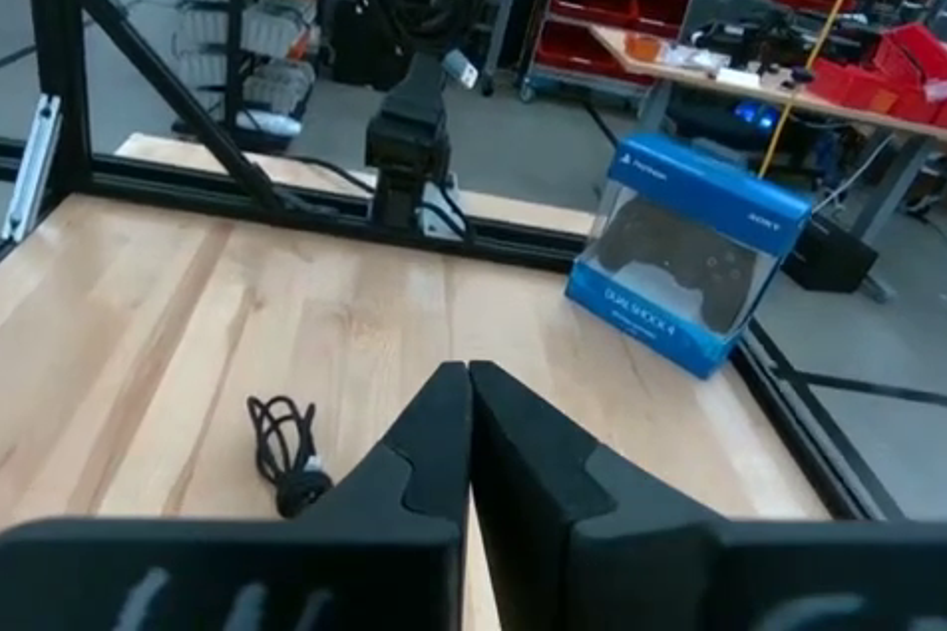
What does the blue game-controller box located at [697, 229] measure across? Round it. 17 centimetres
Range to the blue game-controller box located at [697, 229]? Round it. 59 centimetres
